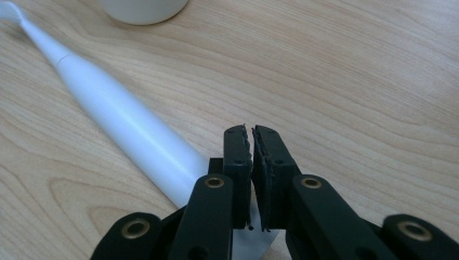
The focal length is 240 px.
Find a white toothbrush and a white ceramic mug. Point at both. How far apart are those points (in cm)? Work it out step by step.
White toothbrush: pixel (165, 156), depth ≈ 9.7 cm
White ceramic mug: pixel (135, 12), depth ≈ 16.0 cm
Offset in the image plane ≈ 9.9 cm
Depth offset = 16.0 - 9.7 = 6.3 cm
Total distance = √(offset in the image plane² + depth offset²) = √(9.9² + 6.3²) = 11.7 cm
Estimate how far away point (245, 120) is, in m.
0.140
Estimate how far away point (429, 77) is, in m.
0.154
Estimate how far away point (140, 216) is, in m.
0.061
